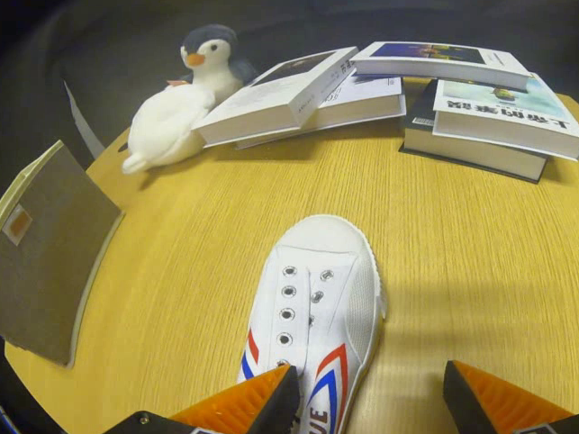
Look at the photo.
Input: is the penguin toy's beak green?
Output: no, the beak is orange.
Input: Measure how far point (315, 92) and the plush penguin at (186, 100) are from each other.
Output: 7.9 inches
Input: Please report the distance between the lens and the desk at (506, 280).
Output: 6.8 inches
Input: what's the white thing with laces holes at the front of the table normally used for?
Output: wearing on a foot
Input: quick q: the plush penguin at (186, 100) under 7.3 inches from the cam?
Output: No
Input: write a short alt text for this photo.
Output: a robot gripper hovers near a white sneaker on a wooden table, with books and a plush penguin behind it.
